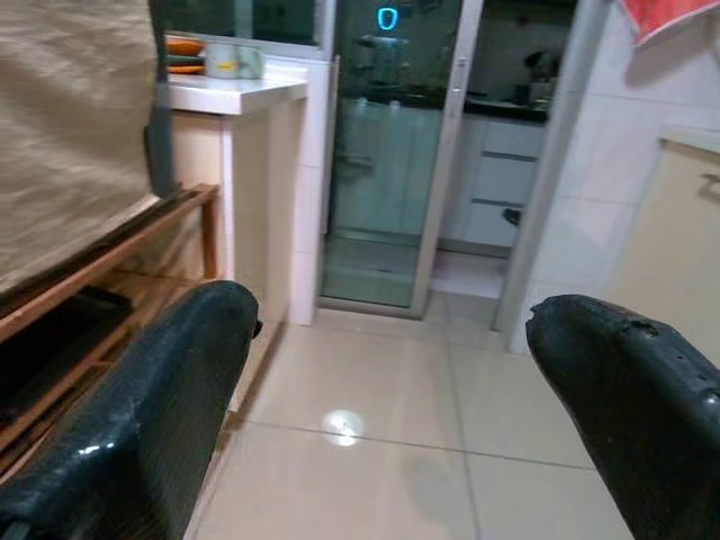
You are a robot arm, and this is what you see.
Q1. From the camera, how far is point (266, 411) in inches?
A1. 42.9 in.

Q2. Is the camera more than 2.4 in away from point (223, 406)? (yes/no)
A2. Yes.

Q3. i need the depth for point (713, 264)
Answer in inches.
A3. 36.6 in.

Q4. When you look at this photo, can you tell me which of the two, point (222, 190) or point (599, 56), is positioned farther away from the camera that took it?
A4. Point (599, 56).

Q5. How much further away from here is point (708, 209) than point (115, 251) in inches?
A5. 16.8 in.

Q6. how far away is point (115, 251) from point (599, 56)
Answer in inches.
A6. 44.3 in.

